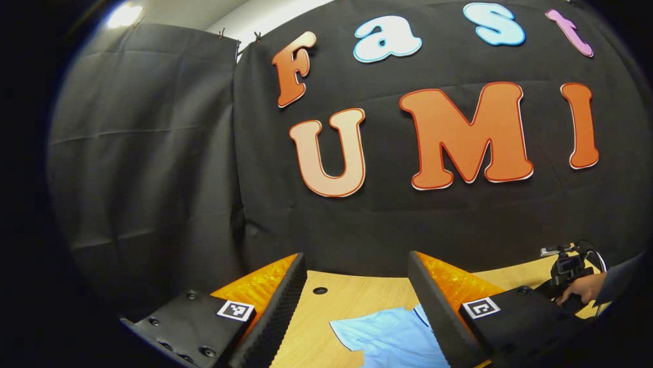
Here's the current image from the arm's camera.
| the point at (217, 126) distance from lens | 94 cm. |
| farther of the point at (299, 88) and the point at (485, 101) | The point at (299, 88). |
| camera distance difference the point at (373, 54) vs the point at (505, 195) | 12 cm. |
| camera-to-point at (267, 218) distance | 93 cm. |
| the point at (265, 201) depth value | 92 cm. |
